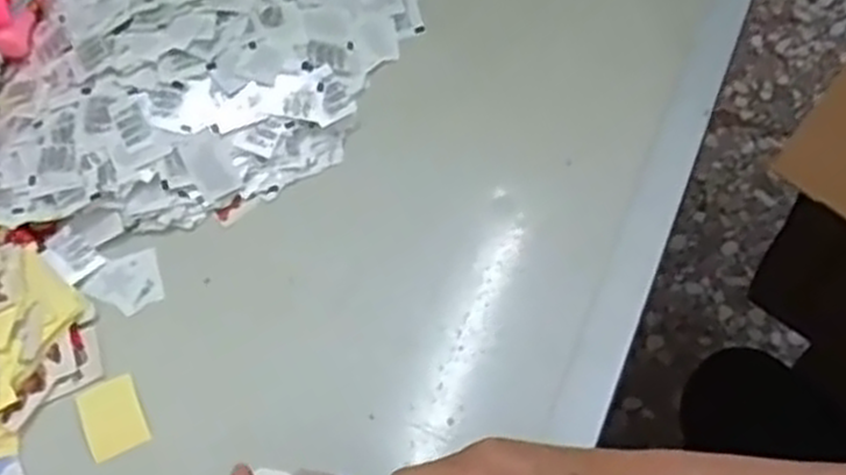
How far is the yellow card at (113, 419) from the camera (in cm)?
45.3
